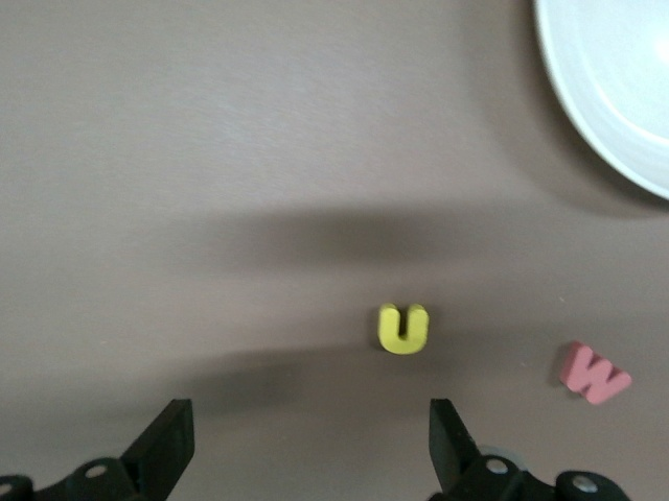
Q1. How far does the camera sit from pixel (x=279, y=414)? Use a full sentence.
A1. The scene depth at pixel (x=279, y=414) is 21.7 centimeters.

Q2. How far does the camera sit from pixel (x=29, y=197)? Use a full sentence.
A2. The scene depth at pixel (x=29, y=197) is 19.1 centimeters.

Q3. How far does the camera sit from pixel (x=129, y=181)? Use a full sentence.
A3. The scene depth at pixel (x=129, y=181) is 19.1 centimeters.

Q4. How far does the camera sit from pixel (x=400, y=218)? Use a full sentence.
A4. The scene depth at pixel (x=400, y=218) is 19.9 centimeters.

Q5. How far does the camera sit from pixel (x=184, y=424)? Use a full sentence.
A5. The scene depth at pixel (x=184, y=424) is 14.2 centimeters.

